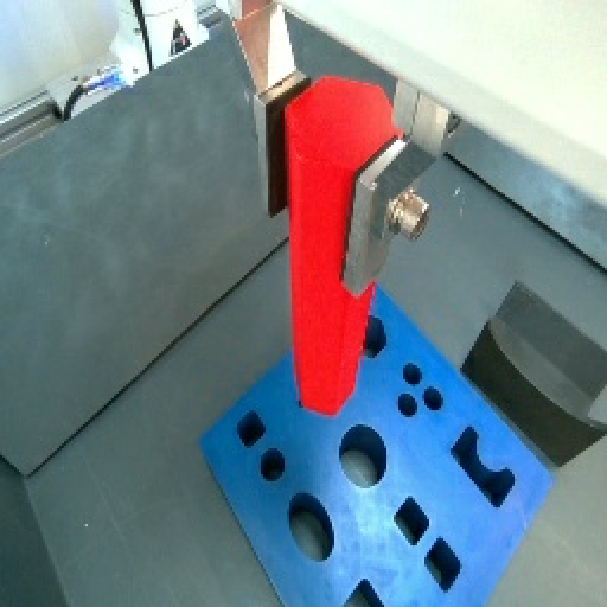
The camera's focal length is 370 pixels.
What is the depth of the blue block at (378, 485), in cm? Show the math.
Actual size ≈ 22.7 cm
Edge pixels: (273, 583), (476, 394)
Size in the image = sqrt((476 - 273)^2 + (583 - 394)^2) = 277 px
Distance from the camera = focal length * actual size / size in the image = 370 * 22.7 / 277 = 30.3 cm
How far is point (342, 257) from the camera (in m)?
0.144
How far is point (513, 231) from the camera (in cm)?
52.1
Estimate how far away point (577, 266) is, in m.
0.492
